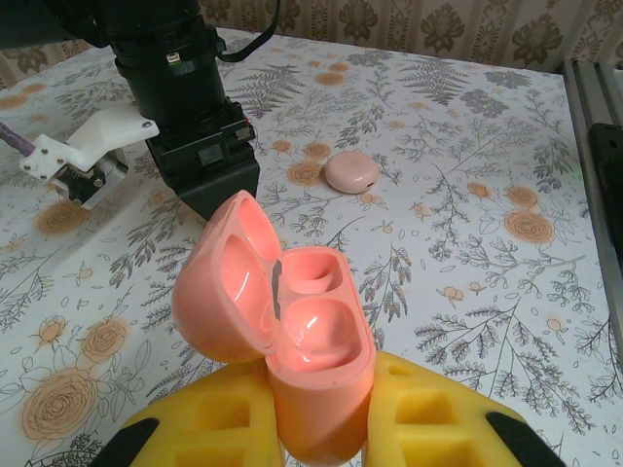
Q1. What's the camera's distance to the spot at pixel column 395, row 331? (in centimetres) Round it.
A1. 25 centimetres

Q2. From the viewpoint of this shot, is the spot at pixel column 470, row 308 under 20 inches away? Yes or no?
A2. Yes

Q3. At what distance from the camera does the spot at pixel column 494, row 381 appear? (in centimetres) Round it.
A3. 23 centimetres

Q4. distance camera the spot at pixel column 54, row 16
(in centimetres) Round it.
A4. 20 centimetres

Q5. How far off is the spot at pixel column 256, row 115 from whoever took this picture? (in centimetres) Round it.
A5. 45 centimetres

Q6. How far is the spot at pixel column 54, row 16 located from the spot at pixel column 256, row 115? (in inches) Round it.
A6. 10 inches

